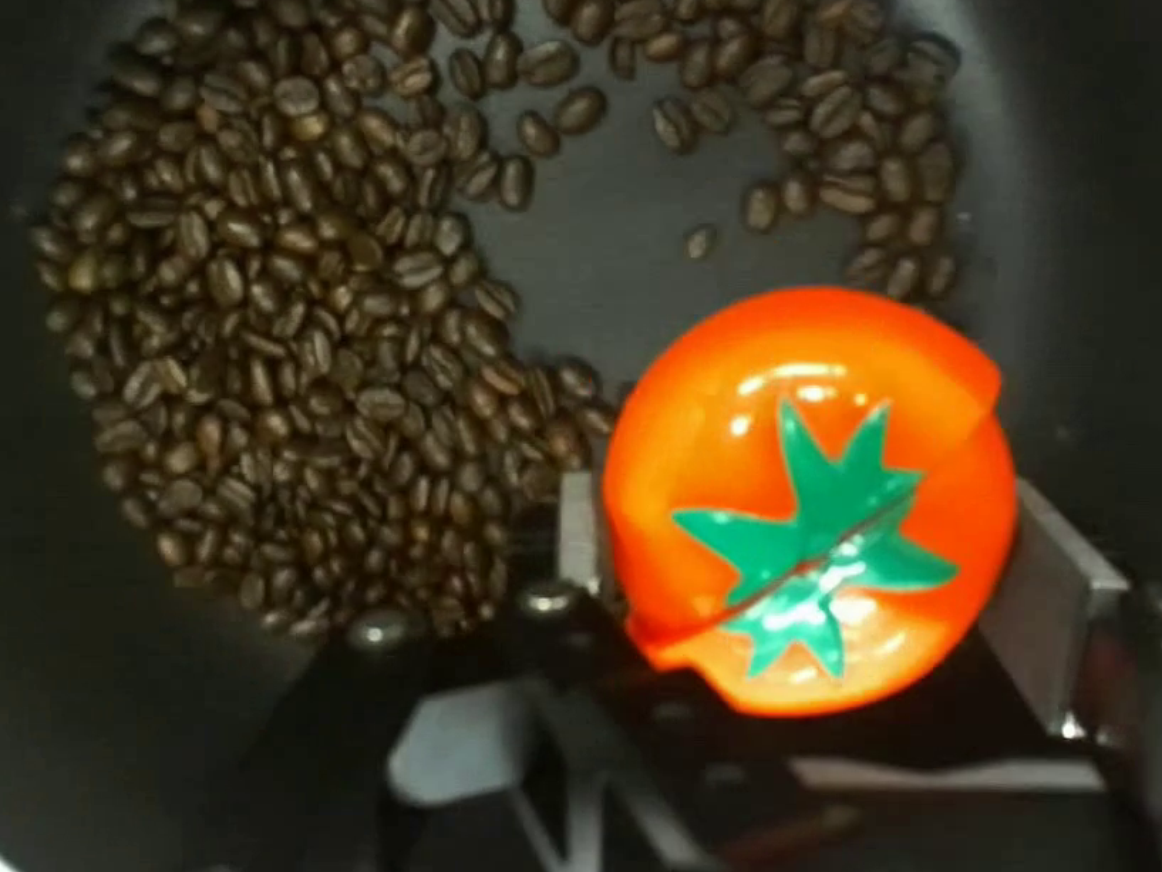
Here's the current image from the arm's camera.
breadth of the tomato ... 5.6 cm
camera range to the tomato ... 13.8 cm
